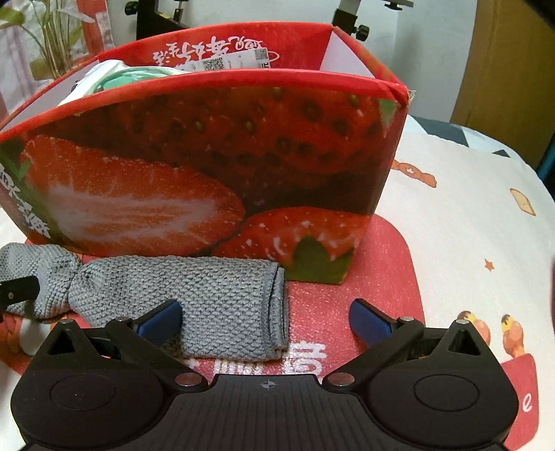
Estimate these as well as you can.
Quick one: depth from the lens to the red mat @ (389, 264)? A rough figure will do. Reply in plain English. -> The depth is 17 cm.
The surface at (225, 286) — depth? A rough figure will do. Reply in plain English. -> Around 13 cm.
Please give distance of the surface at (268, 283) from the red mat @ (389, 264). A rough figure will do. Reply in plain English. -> Around 10 cm.
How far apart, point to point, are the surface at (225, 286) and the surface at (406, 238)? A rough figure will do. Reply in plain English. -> Roughly 14 cm in a straight line.
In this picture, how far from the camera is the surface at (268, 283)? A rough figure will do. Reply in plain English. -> Maybe 13 cm.
